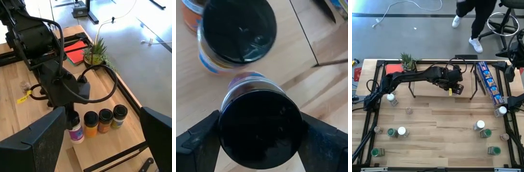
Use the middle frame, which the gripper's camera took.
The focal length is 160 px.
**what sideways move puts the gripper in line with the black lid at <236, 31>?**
left: 1.2 cm

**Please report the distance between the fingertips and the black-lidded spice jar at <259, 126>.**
2.5 cm

